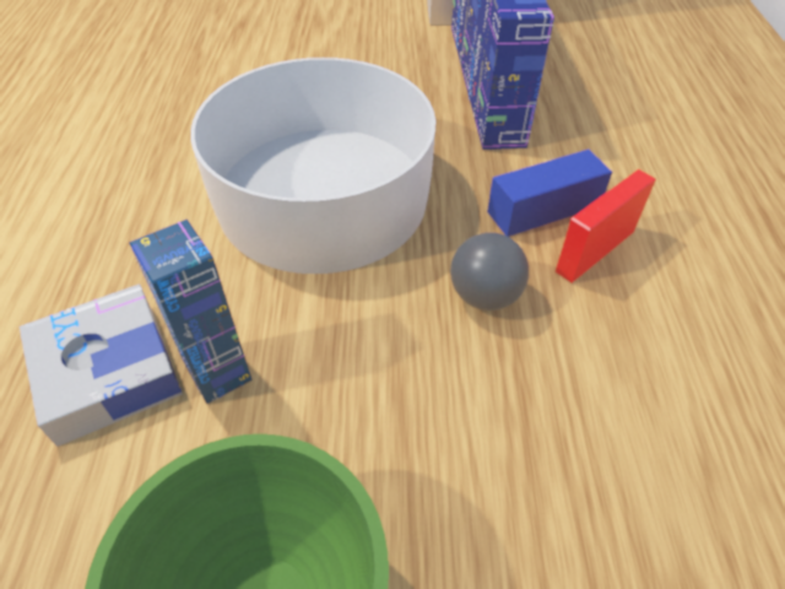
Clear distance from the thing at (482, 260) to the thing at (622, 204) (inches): 1.0
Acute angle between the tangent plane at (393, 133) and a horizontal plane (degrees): 86
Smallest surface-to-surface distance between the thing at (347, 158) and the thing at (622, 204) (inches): 3.4
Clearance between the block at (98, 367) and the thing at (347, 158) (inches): 2.4
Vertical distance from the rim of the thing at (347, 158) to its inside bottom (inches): 2.1
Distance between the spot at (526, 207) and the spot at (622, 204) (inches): 2.2
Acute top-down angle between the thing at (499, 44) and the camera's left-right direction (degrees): 86
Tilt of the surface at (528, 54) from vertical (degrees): 0
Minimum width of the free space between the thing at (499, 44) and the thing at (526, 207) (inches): 1.9
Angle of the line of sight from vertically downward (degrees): 40
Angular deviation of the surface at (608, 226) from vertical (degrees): 0
